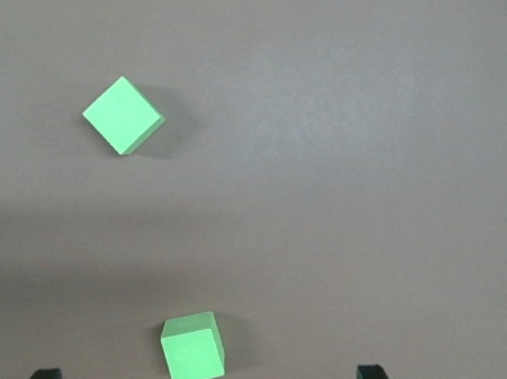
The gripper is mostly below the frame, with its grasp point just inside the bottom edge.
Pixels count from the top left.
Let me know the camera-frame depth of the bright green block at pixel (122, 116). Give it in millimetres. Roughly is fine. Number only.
531
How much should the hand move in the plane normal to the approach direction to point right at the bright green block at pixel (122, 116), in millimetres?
left by 116, then up by 97
